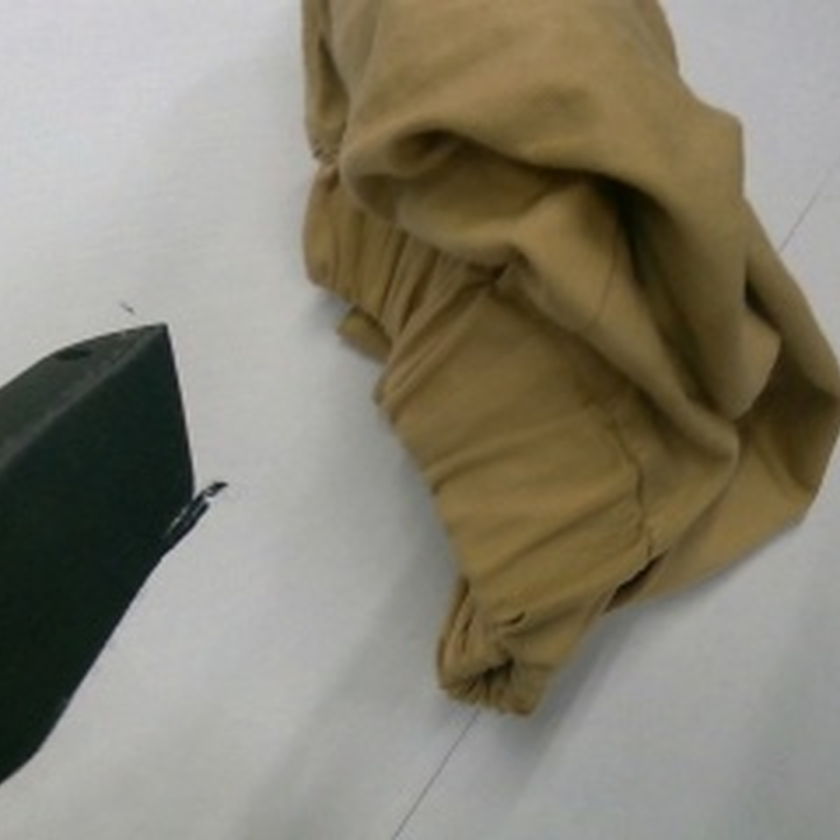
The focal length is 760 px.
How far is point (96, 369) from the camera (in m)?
0.073
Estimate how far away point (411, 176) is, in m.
0.131
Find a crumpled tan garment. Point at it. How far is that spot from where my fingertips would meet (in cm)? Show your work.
Where the fingertips would meet: pixel (551, 387), depth ≈ 10.8 cm
Crumpled tan garment: pixel (565, 351), depth ≈ 14.0 cm
Ahead = object depth - fingertip depth = 14.0 - 10.8 = 3.2 cm
Right of the fingertips ≈ 0.4 cm
Down from the fingertips ≈ -0.8 cm
Distance = sqrt(ahead^2 + right^2 + down^2) = sqrt(3.2^2 + 0.4^2 + (-0.8)^2) = 3.3 cm
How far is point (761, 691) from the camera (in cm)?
18.3
